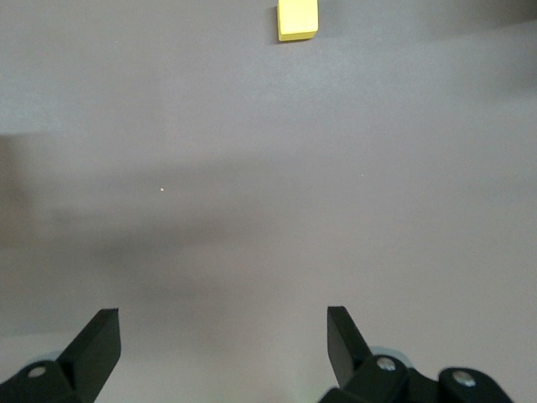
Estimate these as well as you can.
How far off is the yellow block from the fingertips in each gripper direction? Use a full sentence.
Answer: The end effector reaches the yellow block with its fingertips after moving 0.078 m to the right, 0.254 m up and 0.324 m forward.
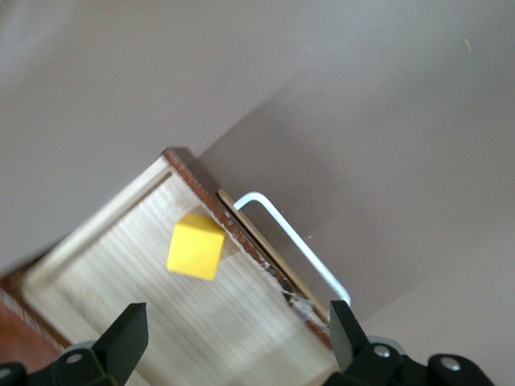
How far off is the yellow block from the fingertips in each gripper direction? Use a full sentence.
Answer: The end effector reaches the yellow block with its fingertips after moving 0.047 m to the left, 0.001 m up and 0.135 m forward.
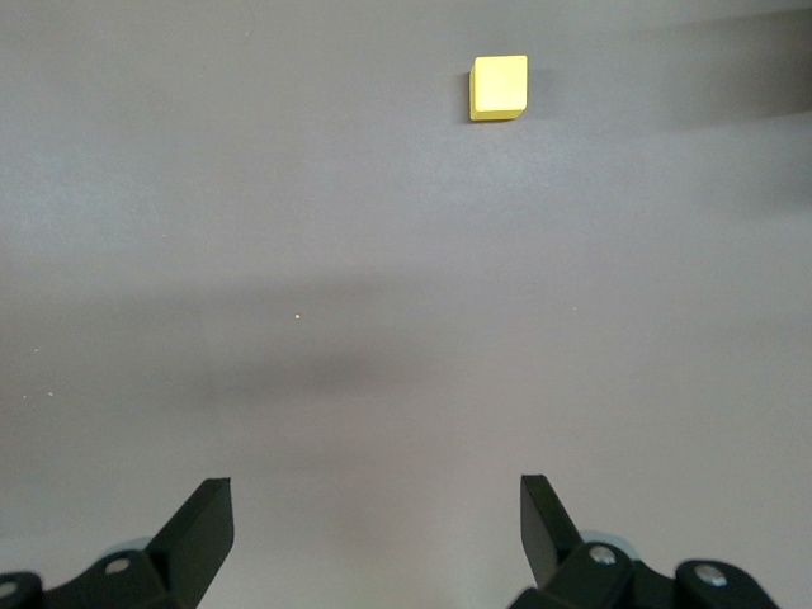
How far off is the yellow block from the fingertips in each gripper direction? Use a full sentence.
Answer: The end effector reaches the yellow block with its fingertips after moving 0.098 m to the right, 0.242 m up and 0.330 m forward.
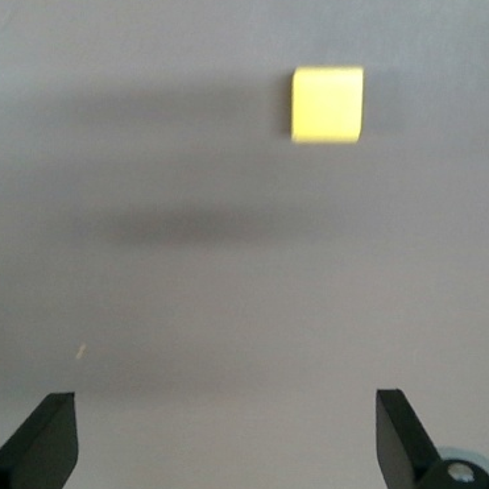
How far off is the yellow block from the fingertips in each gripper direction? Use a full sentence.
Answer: The end effector reaches the yellow block with its fingertips after moving 0.060 m to the right, 0.123 m up and 0.218 m forward.
